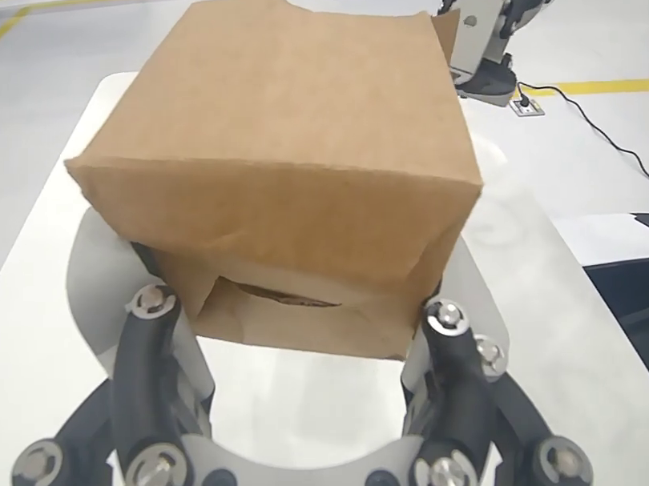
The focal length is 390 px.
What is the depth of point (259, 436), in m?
0.29
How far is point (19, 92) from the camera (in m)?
1.86
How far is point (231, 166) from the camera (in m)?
0.07
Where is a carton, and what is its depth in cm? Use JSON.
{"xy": [281, 110], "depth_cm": 8.2}
